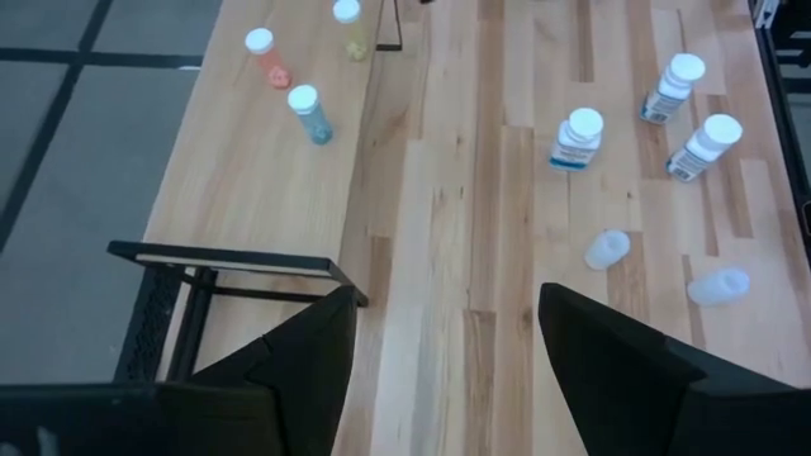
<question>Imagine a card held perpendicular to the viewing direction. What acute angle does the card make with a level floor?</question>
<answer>Around 21 degrees.</answer>
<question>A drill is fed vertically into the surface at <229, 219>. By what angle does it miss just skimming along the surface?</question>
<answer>Around 88 degrees.</answer>
